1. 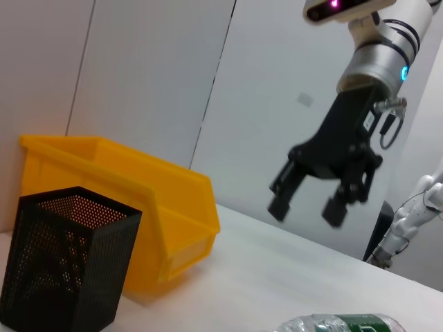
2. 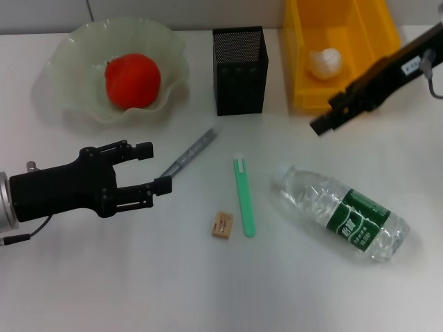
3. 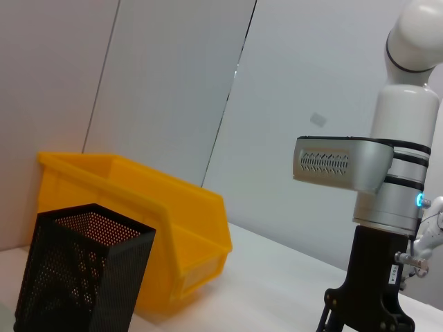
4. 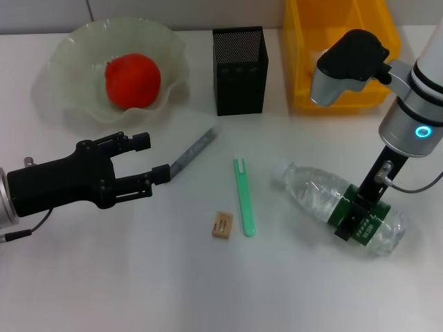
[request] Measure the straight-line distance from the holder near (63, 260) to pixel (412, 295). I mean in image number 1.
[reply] 58.4 centimetres
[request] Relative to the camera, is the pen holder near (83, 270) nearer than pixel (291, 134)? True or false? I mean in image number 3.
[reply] true
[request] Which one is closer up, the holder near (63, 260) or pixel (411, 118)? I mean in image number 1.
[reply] the holder near (63, 260)
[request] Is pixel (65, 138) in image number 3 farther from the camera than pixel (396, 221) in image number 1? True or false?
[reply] false
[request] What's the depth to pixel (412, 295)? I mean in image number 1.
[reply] 68.9 centimetres
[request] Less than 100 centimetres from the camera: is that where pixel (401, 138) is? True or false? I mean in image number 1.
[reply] true
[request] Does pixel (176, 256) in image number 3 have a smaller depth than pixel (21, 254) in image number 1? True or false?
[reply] false
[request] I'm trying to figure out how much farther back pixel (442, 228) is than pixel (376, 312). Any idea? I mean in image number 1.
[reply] 171.6 centimetres
